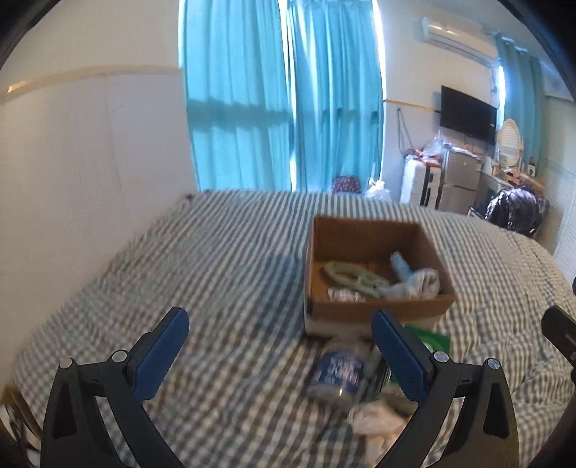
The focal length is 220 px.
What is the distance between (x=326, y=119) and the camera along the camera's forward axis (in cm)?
194.6

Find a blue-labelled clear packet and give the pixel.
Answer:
[340, 371]

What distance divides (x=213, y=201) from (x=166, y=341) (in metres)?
0.655

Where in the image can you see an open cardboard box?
(373, 307)

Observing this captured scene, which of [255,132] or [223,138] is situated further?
[255,132]

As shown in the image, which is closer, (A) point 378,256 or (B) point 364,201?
(A) point 378,256

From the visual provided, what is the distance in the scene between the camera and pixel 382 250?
401 mm

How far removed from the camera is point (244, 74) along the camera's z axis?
0.978m

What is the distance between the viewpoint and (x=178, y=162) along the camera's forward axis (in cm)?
65.4

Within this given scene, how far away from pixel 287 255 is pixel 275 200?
0.282 m

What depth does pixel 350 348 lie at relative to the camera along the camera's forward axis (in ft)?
0.812

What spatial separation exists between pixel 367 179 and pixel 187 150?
6.499 feet

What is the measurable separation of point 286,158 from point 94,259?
1920mm

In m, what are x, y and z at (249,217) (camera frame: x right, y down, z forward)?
(-0.081, -0.079, 0.596)

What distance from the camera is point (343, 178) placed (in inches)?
84.04

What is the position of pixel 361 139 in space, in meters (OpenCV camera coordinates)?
(0.840, -1.094, 1.973)

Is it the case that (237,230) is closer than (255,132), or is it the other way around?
(237,230)

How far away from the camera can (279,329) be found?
307 millimetres

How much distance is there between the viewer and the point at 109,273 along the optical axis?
0.412m
